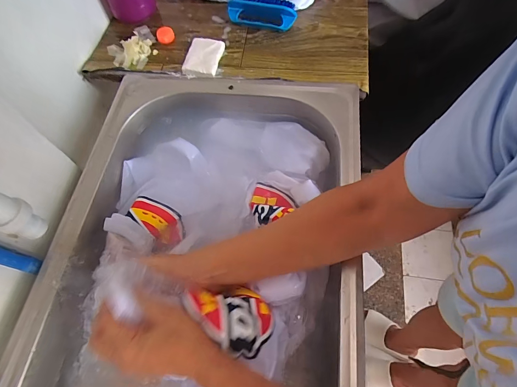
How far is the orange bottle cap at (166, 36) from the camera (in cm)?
58.7
